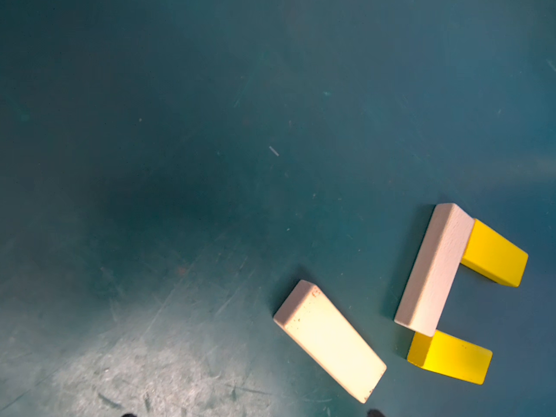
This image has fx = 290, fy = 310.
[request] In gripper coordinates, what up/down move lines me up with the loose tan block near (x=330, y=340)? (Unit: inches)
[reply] 1.7 down
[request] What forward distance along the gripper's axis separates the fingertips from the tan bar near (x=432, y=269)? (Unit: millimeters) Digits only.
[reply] 105
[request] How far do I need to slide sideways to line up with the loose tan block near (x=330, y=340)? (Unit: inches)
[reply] 1.8 to the right
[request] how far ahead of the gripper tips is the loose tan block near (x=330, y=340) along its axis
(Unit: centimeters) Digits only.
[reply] 6.4
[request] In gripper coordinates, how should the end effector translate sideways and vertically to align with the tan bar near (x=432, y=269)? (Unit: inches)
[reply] 4.8 to the right; 0.9 down
